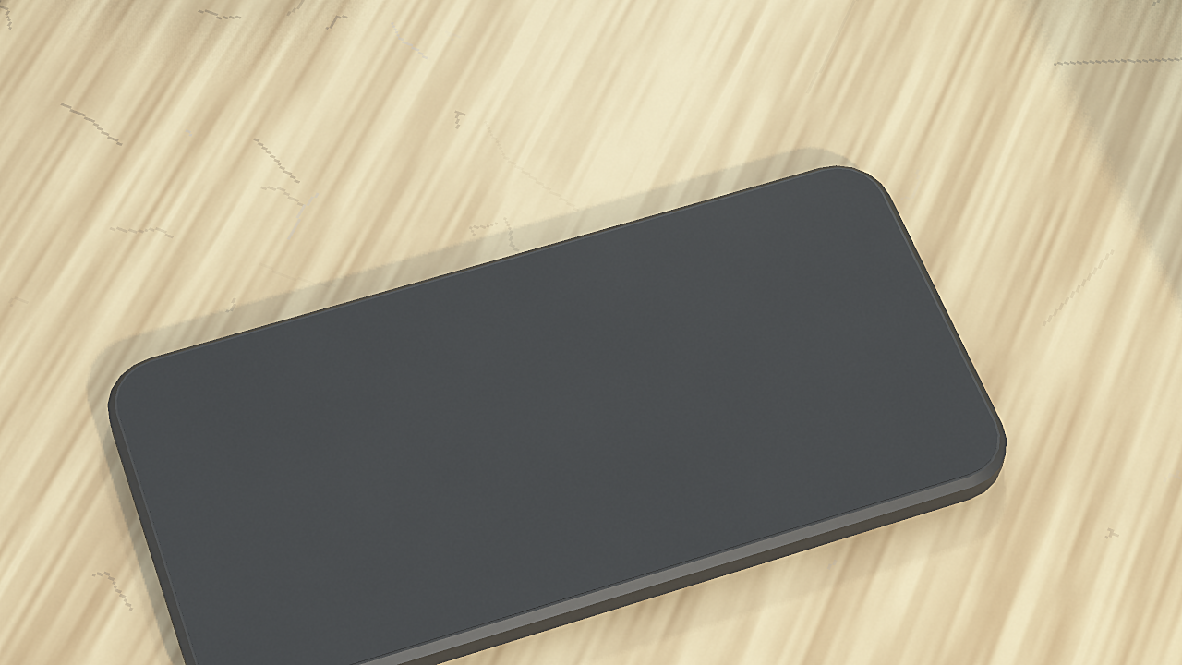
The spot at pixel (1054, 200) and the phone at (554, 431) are 4.7 inches apart.
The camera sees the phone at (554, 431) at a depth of 23.0 inches.
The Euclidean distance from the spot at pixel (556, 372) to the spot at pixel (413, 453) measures 1.3 inches.
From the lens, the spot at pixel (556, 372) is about 23.3 inches away.
